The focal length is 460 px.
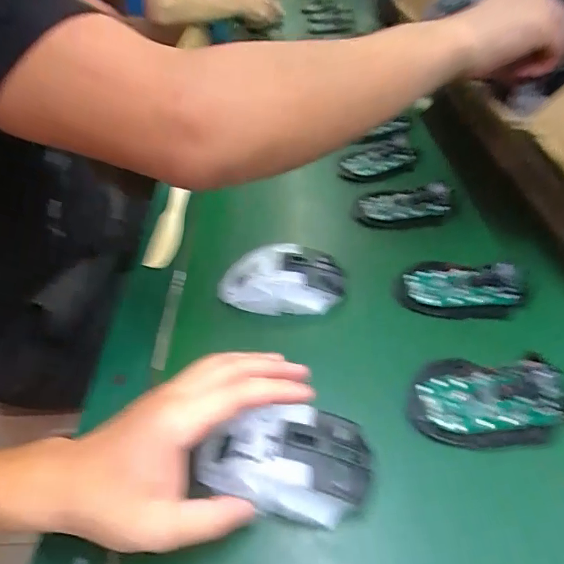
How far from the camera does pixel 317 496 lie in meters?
0.279

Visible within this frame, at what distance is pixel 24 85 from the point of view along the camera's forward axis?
11.88 inches

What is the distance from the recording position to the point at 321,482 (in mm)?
277

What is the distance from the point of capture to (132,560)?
0.904 ft

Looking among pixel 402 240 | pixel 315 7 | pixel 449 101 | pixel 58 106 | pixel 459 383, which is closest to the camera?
pixel 58 106

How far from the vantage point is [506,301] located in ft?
1.320

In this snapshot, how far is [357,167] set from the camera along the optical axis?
0.591 m

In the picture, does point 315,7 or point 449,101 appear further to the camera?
point 315,7

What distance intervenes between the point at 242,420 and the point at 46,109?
253mm

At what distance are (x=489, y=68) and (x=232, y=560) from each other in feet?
1.387

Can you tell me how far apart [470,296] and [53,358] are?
499 millimetres

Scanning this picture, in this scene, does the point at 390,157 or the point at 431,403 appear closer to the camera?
the point at 431,403

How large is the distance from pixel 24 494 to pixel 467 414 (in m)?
0.283

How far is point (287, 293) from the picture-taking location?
40.9cm

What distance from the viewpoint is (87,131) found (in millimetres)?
320

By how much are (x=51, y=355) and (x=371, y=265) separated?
1.362ft

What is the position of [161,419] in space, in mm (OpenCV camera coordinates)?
(-66, 75, 248)

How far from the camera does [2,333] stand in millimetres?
567

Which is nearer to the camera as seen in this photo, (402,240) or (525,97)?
(525,97)

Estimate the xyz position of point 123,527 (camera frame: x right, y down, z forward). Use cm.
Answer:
(-8.1, 12.6, 23.4)

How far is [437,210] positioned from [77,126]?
36.8 cm

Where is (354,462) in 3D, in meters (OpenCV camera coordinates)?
(0.046, 0.116, 0.292)

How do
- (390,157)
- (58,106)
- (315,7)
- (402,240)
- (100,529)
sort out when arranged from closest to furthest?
(100,529)
(58,106)
(402,240)
(390,157)
(315,7)
